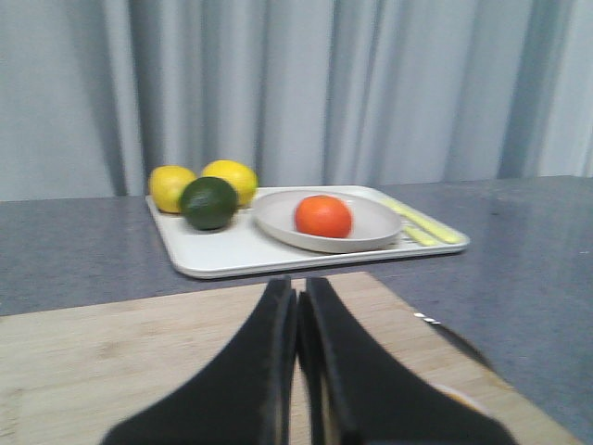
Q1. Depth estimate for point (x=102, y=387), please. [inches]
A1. 11.0 inches

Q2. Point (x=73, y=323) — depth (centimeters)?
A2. 33.7 centimeters

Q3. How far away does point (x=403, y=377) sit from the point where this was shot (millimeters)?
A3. 72 millimeters

